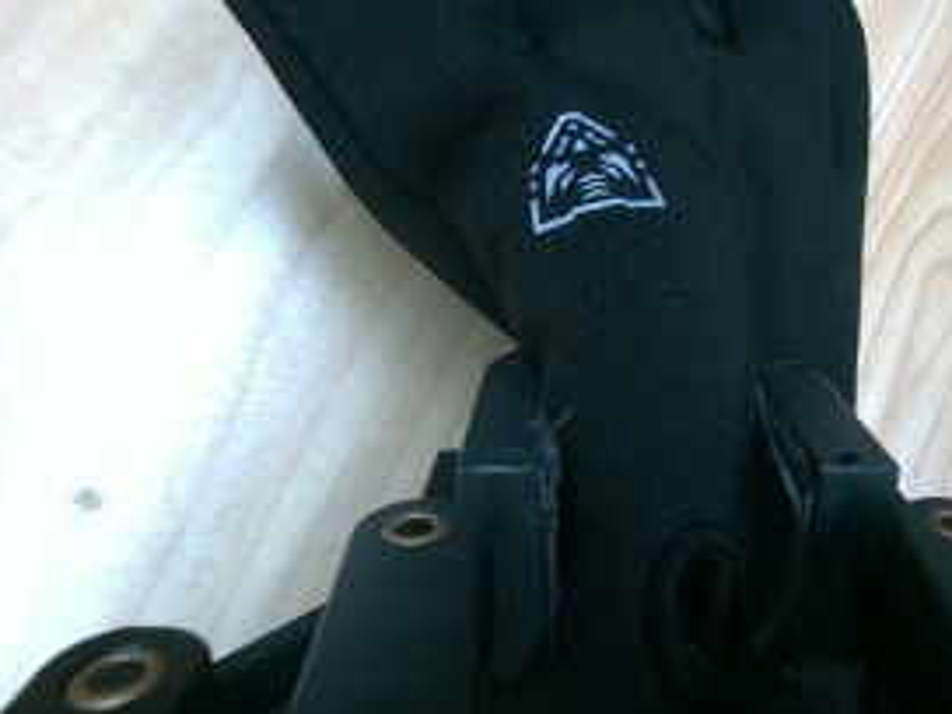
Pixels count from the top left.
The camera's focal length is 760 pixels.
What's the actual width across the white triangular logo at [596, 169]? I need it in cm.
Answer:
1.4 centimetres
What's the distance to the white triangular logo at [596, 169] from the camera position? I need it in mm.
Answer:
94 millimetres
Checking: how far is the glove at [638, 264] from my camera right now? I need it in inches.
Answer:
3.6 inches
